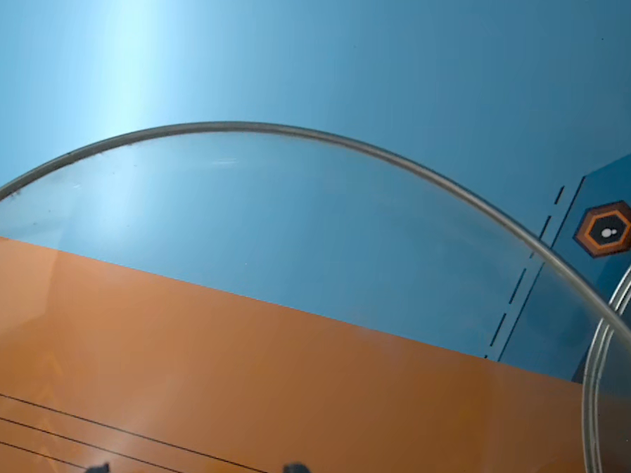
(1) What's the distance to the spot at pixel <251, 251> from the camera position?
Solution: 45.6 cm.
(2) Tell me the distance from the camera to the spot at pixel <525, 9>.
Solution: 39.5 cm.
(3) How far off is the spot at pixel <515, 194> from whoever took this picture?
Solution: 44.5 cm.
(4) Distance of the spot at pixel <23, 92> from the lens?
Solution: 38.9 cm.
(5) Find the distance between the spot at pixel <366, 266> and the camera.
Solution: 46.6 cm.
(6) Estimate the distance from the camera to the spot at pixel <373, 123>.
Solution: 41.8 cm.
(7) How far into the scene is the spot at pixel <2, 46>, counting from the camera?
Solution: 37.4 cm.
